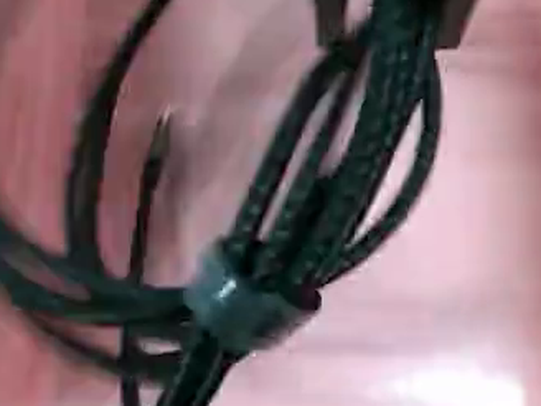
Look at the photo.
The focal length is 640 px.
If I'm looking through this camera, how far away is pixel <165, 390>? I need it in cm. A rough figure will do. 14 cm.
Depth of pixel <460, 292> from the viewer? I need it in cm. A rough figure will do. 25 cm.
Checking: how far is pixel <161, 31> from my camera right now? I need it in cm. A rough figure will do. 29 cm.
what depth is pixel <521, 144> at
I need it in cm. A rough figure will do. 26 cm.
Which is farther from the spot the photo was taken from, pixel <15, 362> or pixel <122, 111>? Pixel <122, 111>.
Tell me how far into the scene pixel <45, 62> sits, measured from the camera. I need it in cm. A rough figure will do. 26 cm.
